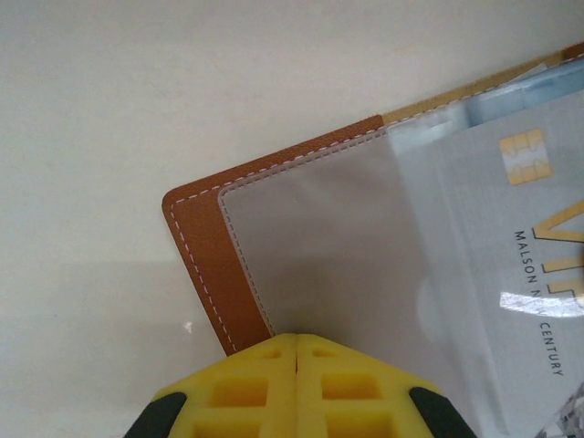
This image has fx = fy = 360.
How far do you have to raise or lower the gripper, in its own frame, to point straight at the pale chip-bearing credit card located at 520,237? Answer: 2.8 centimetres up.
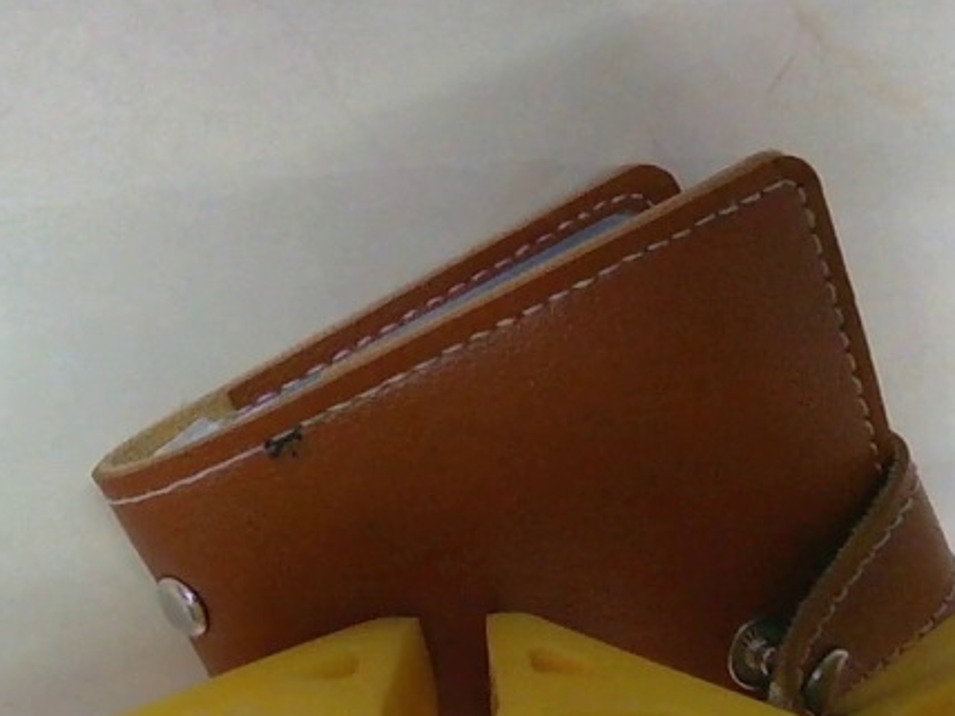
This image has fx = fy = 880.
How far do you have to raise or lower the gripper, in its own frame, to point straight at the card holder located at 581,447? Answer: 2.1 centimetres up.
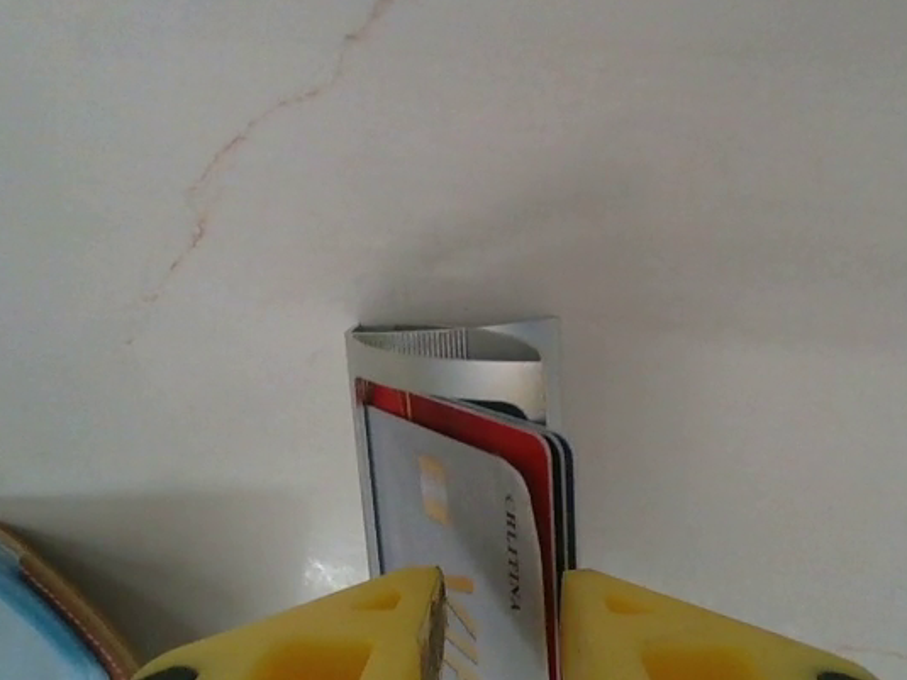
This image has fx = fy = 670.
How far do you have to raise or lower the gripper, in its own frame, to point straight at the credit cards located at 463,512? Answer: 0.3 centimetres up.
